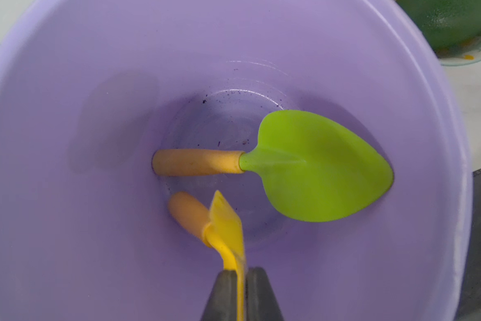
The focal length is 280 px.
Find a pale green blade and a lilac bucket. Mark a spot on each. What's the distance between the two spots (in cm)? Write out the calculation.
Pale green blade: at (324, 174), depth ≈ 17.4 cm
Lilac bucket: at (212, 24), depth ≈ 16.9 cm
Gap in the image plane ≈ 11.1 cm
Depth gap = 17.4 - 16.9 = 0.5 cm
Distance = √(gap in the image plane² + depth gap²) = √(11.1² + 0.5²) = 11.1 cm
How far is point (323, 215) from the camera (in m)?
0.174
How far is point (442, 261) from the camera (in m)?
0.100
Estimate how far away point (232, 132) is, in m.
0.278
